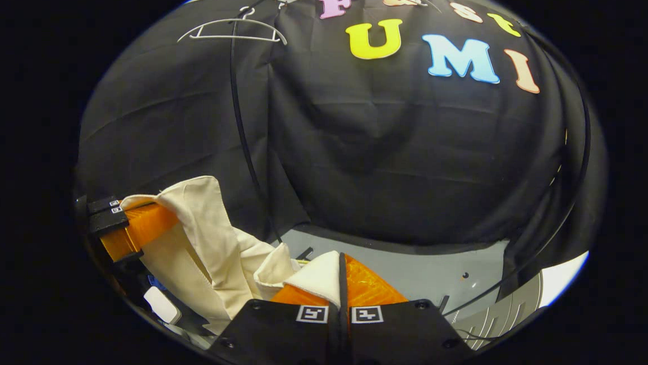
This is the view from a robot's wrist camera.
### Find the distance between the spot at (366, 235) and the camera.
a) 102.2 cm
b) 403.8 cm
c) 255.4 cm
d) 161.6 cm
a

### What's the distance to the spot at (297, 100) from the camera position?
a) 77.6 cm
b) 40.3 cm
a

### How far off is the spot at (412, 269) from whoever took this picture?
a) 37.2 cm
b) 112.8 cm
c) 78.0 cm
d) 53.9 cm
c

